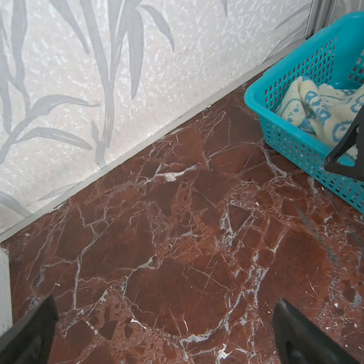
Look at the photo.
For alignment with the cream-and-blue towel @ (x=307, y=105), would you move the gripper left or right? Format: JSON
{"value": "right"}
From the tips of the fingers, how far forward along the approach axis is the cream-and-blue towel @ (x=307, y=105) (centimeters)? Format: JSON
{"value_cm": 27.3}
